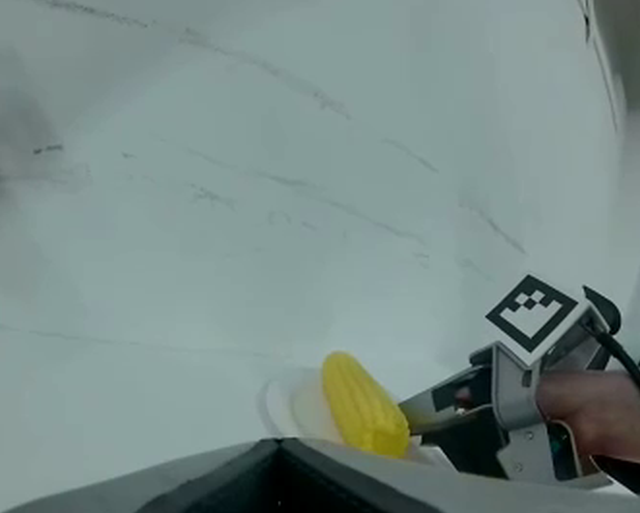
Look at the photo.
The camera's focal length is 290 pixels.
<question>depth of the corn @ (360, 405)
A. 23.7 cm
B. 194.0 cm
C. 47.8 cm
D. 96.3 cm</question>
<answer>A.</answer>
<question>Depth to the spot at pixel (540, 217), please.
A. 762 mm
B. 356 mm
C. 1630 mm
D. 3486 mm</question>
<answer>A.</answer>
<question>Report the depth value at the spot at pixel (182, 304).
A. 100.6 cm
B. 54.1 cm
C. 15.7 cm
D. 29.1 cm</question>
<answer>D.</answer>
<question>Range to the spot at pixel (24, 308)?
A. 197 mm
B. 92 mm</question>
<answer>A.</answer>
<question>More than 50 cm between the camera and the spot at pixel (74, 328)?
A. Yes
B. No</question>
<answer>B.</answer>
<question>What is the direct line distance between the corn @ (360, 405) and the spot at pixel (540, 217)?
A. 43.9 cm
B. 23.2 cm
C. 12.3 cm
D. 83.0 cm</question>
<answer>D.</answer>
